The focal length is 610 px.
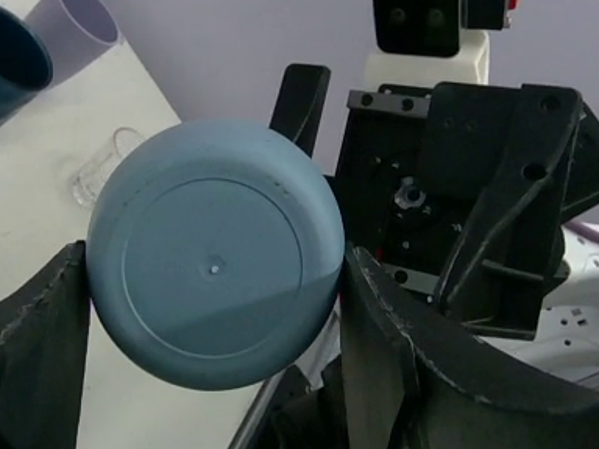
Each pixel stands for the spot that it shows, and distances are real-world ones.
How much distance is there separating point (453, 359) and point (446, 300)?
109 mm

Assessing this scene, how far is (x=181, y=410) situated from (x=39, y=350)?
0.482 meters

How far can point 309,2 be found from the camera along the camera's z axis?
2.645 feet

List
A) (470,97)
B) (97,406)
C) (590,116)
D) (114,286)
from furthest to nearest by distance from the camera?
(97,406) → (590,116) → (470,97) → (114,286)

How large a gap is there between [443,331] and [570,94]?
0.591ft

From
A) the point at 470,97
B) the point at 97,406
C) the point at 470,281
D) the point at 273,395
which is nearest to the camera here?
the point at 470,281

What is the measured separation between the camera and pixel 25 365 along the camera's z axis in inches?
3.51

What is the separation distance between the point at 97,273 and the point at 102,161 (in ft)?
1.518

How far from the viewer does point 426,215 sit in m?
0.279

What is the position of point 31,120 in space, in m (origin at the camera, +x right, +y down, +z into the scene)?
(-0.262, -0.101, 0.571)

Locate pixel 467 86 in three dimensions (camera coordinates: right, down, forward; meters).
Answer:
(0.072, -0.060, 0.264)

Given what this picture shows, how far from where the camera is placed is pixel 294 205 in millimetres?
126

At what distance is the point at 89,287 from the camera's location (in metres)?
0.130

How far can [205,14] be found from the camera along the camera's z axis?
844 mm

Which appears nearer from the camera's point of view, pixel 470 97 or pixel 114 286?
pixel 114 286

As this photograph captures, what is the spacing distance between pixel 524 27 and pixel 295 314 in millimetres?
735

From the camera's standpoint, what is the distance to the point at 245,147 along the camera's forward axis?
0.124 metres

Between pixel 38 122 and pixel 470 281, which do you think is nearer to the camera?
pixel 470 281

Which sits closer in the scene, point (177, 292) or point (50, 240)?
point (177, 292)

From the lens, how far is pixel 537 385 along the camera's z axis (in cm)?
7.4

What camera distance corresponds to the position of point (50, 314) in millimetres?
104

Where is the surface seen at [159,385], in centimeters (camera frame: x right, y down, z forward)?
(-12.5, 14.4, 54.3)
